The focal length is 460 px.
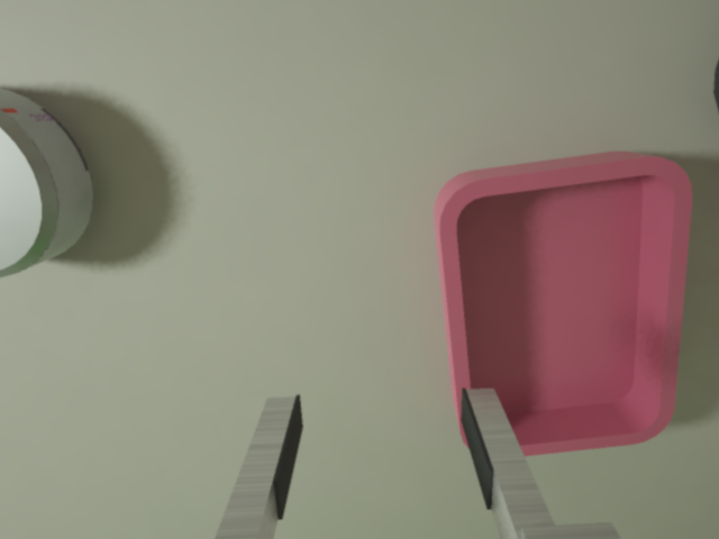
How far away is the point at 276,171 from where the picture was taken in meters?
0.23

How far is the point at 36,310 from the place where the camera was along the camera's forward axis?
267 mm

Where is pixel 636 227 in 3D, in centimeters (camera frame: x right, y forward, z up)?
(14.2, 22.6, 2.2)

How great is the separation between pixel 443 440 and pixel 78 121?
0.859 ft

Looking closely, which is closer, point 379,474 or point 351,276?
point 351,276

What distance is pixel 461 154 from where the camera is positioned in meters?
0.22

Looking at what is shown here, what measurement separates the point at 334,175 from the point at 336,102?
0.113 feet

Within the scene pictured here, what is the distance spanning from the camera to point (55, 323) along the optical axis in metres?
0.27

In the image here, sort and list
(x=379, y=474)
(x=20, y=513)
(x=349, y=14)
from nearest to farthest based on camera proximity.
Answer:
(x=349, y=14)
(x=379, y=474)
(x=20, y=513)

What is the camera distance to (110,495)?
31.0 centimetres

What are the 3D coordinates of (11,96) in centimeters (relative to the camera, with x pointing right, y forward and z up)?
(-15.5, 21.8, 7.8)

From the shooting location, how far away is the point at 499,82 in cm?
21.1

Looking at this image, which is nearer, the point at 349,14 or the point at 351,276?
the point at 349,14

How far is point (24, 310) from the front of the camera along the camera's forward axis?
0.27 m

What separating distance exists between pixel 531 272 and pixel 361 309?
0.309 feet

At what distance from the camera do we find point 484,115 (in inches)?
8.53

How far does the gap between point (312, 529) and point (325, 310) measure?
16.1 centimetres
